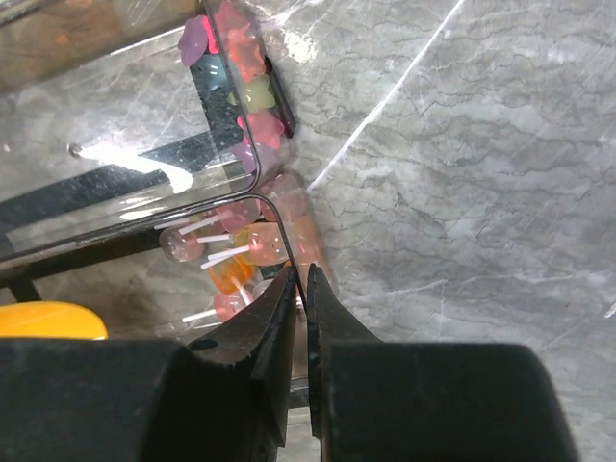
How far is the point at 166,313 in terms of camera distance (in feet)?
0.737

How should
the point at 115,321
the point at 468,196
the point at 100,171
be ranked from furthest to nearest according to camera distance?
the point at 115,321, the point at 100,171, the point at 468,196

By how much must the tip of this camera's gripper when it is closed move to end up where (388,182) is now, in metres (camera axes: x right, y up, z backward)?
(0.041, 0.041, -0.035)

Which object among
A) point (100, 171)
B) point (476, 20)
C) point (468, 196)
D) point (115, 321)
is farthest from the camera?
point (115, 321)

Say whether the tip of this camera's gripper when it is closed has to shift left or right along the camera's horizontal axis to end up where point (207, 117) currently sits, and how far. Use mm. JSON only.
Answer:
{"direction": "left", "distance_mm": 48}

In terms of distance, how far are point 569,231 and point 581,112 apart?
0.055 meters

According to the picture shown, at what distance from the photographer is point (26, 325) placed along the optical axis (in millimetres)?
185

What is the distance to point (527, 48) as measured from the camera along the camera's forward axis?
6.24 inches

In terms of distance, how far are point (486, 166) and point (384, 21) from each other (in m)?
0.079

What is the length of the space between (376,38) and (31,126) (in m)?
0.184

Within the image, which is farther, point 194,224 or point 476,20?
point 194,224

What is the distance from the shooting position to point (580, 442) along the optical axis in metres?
0.214

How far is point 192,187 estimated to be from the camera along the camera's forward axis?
198 millimetres

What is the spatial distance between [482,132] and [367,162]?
5.4 cm

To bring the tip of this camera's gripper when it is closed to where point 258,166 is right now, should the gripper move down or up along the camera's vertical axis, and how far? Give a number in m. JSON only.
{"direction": "up", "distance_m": 0.050}

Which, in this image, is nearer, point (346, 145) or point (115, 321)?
point (346, 145)

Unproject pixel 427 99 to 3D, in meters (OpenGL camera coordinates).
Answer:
(0.051, 0.058, -0.170)

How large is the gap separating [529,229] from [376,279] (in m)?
0.078

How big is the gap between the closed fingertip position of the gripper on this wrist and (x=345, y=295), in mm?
62

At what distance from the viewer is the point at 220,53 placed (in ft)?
0.573

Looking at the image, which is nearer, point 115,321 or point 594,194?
point 594,194

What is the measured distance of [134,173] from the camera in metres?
0.200

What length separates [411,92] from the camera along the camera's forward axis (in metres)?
0.170

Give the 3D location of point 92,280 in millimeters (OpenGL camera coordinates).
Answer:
(-133, -31, -224)

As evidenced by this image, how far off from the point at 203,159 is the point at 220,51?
0.170 feet

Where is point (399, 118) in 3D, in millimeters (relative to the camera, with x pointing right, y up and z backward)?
(39, 51, -174)

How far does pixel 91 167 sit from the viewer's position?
7.95 inches
